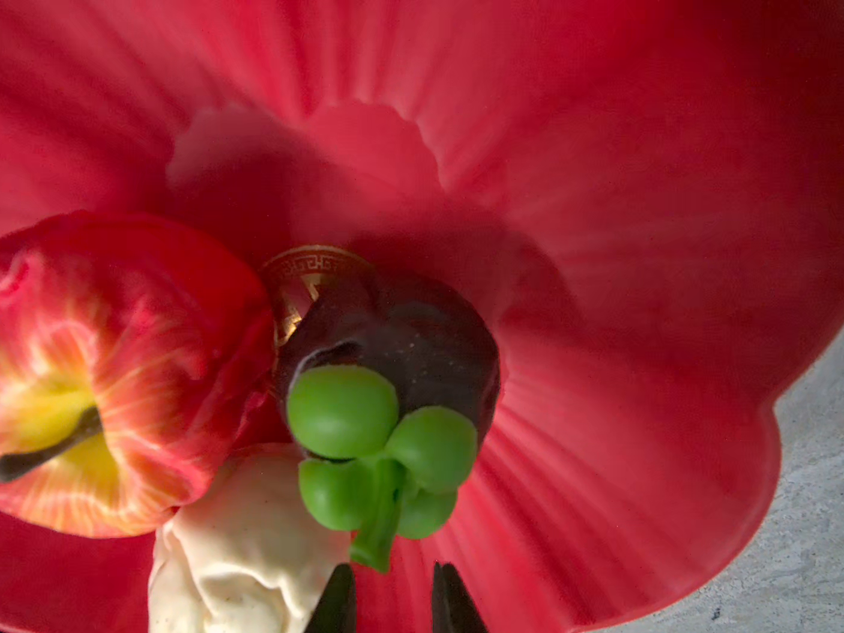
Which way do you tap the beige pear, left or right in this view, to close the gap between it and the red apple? Left.
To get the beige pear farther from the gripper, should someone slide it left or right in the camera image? Left.
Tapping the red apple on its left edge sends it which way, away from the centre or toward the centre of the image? Toward the centre.
